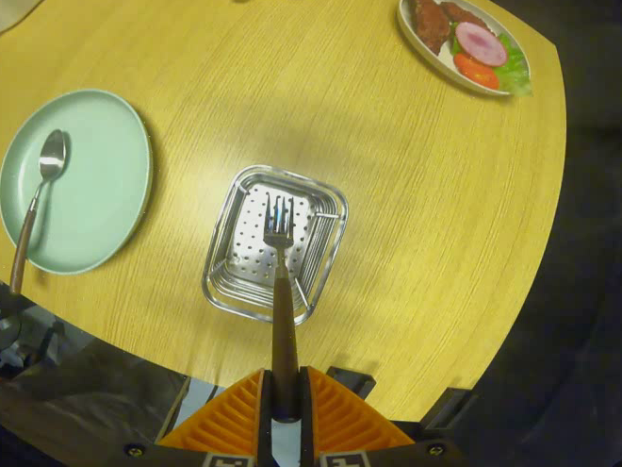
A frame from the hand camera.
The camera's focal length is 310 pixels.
From the camera's viewpoint, the farther of the spot at (450,377) and the spot at (135,298) is the spot at (450,377).
From the camera's viewpoint, the farther of the spot at (91,185) and the spot at (194,440) is the spot at (91,185).
From the camera's viewpoint, the farther of the spot at (203,116) and the spot at (511,349) is the spot at (511,349).
